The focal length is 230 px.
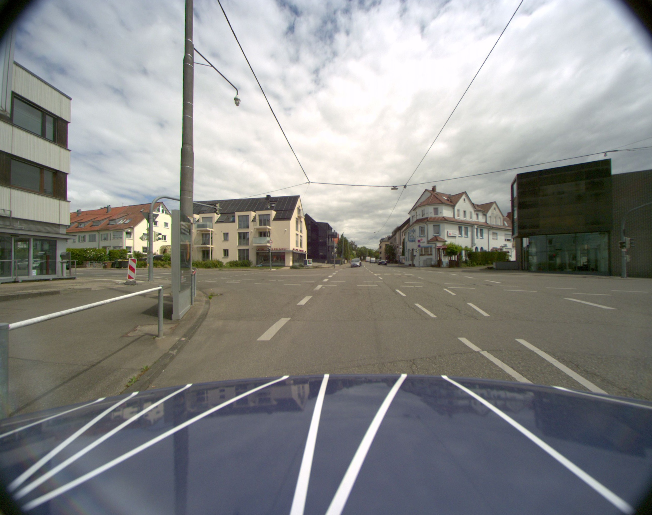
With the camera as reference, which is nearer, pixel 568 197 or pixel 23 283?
pixel 23 283

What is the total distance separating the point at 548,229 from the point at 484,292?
61.8 ft

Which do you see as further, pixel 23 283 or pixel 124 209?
pixel 124 209

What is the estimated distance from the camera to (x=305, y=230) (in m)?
44.9

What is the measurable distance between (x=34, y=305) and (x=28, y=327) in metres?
3.18

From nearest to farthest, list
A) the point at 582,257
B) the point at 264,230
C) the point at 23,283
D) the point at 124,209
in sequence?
the point at 23,283, the point at 264,230, the point at 582,257, the point at 124,209

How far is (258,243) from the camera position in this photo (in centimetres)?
3556

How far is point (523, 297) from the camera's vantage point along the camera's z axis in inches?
340

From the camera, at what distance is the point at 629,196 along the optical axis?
1923 centimetres

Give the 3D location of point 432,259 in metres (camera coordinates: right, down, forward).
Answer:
(16.67, -0.02, 36.24)

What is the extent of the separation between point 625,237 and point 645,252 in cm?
164

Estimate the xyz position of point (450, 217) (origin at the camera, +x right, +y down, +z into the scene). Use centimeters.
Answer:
(2037, -696, 3770)

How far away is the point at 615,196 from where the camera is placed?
19.6 metres

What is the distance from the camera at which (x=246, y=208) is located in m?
40.5

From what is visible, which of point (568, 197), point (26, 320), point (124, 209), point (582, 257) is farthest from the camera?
point (124, 209)

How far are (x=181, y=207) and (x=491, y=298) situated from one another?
11.1 meters

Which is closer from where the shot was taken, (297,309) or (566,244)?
(297,309)

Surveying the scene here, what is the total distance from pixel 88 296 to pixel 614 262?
3539 centimetres

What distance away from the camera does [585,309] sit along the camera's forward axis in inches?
269

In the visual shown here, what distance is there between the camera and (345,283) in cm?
1349

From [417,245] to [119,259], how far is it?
49.3m

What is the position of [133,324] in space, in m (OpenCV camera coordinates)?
(-4.66, 1.54, 5.51)

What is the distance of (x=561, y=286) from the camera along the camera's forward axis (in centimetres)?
1188
